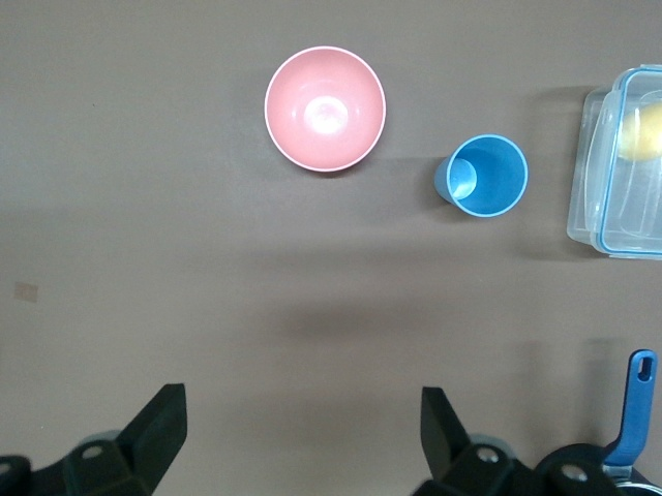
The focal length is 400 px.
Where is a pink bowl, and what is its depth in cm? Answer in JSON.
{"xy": [325, 102], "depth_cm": 48.2}
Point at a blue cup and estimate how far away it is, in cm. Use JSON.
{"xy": [483, 178], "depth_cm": 48.7}
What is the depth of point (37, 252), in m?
0.517
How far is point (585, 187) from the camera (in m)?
0.465
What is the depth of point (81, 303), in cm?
52.7
